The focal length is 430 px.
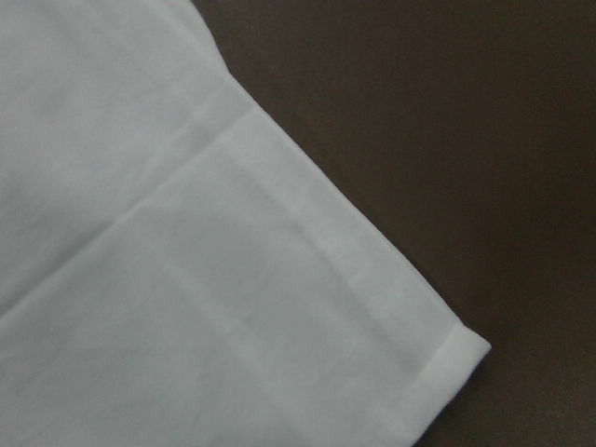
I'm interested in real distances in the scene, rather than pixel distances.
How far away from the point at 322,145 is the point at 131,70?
0.245 feet

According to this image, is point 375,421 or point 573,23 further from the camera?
point 573,23

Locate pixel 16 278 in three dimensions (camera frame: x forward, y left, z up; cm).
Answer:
(14.5, 9.6, -1.9)

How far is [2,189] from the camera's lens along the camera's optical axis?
148 millimetres

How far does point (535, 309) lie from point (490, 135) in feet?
0.226

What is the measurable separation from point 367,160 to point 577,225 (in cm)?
8.6

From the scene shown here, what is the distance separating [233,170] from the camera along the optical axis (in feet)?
0.509

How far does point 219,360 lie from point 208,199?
56 millimetres

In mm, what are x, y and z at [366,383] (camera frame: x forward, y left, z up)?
(151, -24, -57)

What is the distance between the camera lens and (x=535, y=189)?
0.549 feet

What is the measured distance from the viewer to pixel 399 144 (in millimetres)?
165

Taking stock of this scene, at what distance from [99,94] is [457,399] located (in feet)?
0.556

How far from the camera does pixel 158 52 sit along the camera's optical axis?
157 mm

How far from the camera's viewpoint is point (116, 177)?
5.98 inches

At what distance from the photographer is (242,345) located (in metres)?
0.149

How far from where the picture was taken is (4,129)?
5.93 inches

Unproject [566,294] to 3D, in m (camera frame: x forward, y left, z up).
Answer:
(0.163, -0.102, -0.028)

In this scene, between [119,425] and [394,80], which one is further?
[394,80]

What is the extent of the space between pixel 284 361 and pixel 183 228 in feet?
0.191

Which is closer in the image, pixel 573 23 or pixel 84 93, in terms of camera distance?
pixel 84 93

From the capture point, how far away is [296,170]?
6.20 inches
